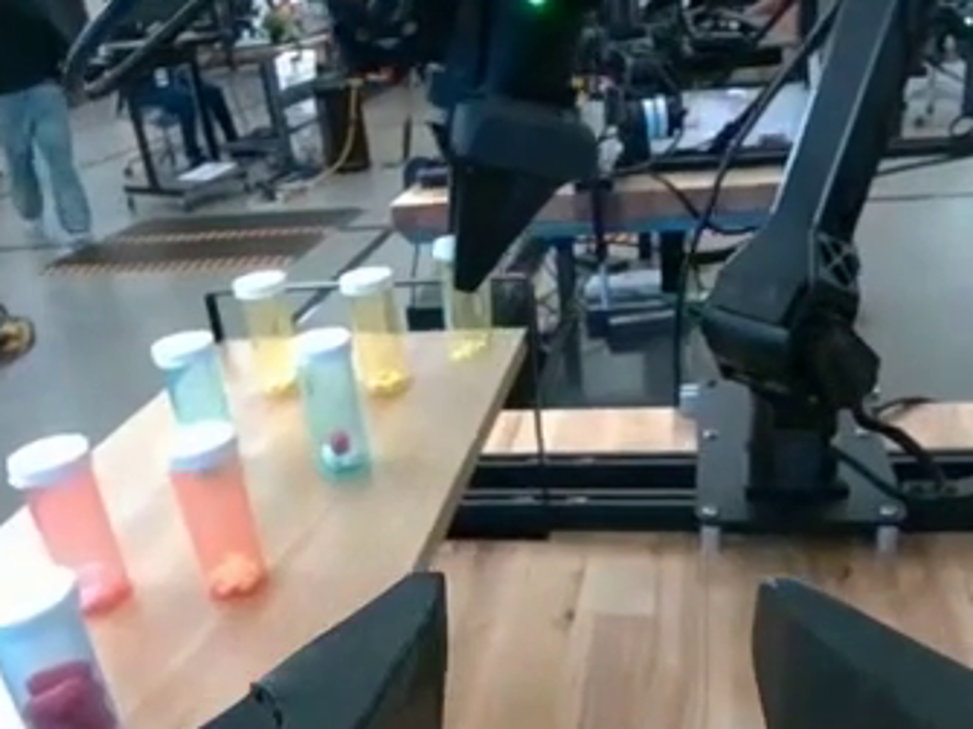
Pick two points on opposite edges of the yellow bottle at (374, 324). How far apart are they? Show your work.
Physical size: about 6.5 cm
Edge pixels: (364, 268), (388, 393)
Size in the image = sqrt((388 - 364)^2 + (393 - 268)^2) = 127 px
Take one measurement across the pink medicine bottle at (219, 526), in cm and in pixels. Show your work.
Physical size: about 6.3 cm
Edge pixels: (196, 426), (235, 596)
Size in the image = sqrt((235 - 196)^2 + (596 - 426)^2) = 174 px
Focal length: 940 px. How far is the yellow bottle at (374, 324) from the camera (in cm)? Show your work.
Depth = focal length * physical size / size in the image = 940 * 6.5 / 127 = 48.1 cm
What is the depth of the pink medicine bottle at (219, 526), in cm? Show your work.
Depth = focal length * physical size / size in the image = 940 * 6.3 / 174 = 34.0 cm
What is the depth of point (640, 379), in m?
2.544
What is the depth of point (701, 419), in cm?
69.8
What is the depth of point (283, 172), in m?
5.633
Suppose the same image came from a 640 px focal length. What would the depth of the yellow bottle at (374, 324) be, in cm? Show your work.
Depth = focal length * physical size / size in the image = 640 * 6.5 / 127 = 32.8 cm
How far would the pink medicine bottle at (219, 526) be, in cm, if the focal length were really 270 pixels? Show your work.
Depth = focal length * physical size / size in the image = 270 * 6.3 / 174 = 9.8 cm
